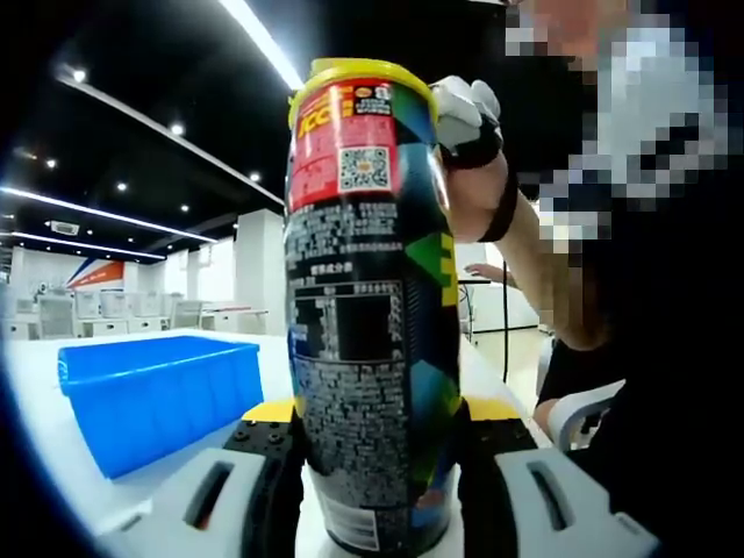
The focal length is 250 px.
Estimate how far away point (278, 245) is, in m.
4.311
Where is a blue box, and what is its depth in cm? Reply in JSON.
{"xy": [194, 374], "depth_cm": 15.2}
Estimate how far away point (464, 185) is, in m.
0.178
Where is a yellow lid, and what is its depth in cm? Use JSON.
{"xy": [331, 74], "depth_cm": 6.8}
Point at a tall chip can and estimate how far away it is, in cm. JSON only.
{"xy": [373, 322], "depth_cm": 6.4}
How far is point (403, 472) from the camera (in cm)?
6.5
